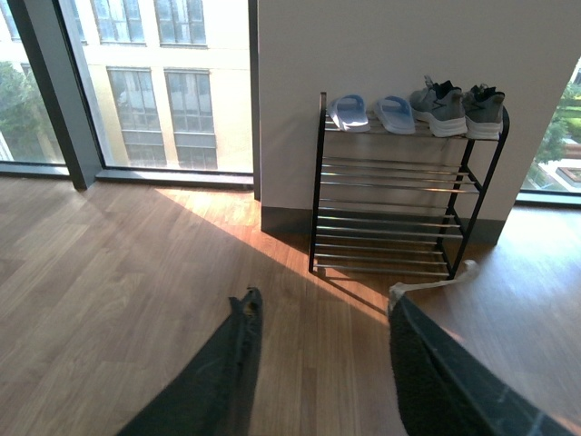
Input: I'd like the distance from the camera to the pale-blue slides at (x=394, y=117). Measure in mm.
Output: 953 millimetres, roughly.
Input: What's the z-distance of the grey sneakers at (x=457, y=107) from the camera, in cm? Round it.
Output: It's 86 centimetres away.
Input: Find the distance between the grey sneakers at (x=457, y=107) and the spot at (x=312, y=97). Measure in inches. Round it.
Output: They're about 15 inches apart.
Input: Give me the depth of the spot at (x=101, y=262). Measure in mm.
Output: Roughly 1223 millimetres.
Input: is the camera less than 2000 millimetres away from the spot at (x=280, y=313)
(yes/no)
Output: yes
